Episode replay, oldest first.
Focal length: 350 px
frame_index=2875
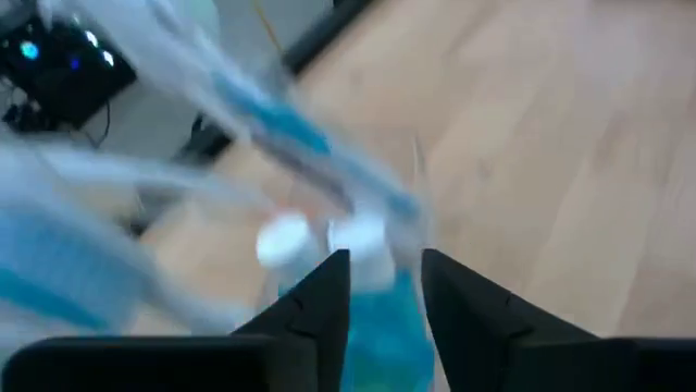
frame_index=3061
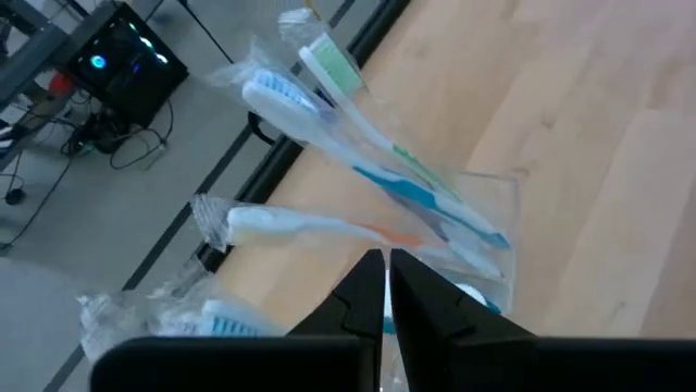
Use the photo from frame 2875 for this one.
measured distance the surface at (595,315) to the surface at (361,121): 20.6 cm
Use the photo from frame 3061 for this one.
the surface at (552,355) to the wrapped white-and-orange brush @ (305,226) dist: 12.7 cm
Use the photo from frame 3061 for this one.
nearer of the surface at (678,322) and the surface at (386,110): the surface at (678,322)
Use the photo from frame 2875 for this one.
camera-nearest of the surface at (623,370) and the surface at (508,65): the surface at (623,370)
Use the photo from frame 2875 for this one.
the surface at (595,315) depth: 18.2 cm
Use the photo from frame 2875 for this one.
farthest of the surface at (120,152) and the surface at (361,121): the surface at (120,152)
